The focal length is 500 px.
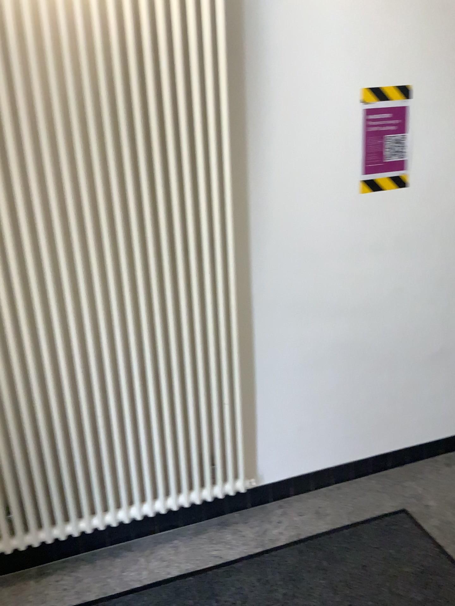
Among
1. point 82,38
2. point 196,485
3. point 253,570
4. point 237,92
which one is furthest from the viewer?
point 196,485

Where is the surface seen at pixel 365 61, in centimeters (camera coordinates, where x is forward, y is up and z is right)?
(176, 82, 48)

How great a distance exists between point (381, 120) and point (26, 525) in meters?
1.93

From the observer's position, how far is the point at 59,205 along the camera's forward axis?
1557mm

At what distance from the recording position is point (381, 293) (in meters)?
2.05

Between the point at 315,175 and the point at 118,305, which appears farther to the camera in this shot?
the point at 315,175

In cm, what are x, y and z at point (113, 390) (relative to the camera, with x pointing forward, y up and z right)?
(177, -33, -40)

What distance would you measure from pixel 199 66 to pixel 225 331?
2.88 ft

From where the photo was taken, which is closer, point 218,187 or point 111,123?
point 111,123

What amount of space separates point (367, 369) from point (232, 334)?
0.67 metres

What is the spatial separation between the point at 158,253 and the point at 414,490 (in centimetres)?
151

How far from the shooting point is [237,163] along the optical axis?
1.73 metres

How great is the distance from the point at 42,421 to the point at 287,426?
0.96 m

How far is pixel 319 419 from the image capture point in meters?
2.13

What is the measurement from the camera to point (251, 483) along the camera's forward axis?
2074 millimetres

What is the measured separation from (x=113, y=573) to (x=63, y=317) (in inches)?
38.1

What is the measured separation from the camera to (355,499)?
7.00ft

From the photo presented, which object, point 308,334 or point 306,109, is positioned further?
point 308,334

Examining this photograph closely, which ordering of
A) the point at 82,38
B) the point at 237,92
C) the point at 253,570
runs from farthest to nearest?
the point at 253,570
the point at 237,92
the point at 82,38

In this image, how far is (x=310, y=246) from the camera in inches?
74.6

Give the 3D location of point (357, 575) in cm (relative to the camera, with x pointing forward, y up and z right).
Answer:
(177, -98, 46)

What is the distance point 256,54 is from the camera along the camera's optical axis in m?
1.64

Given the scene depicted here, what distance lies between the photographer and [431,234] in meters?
2.04
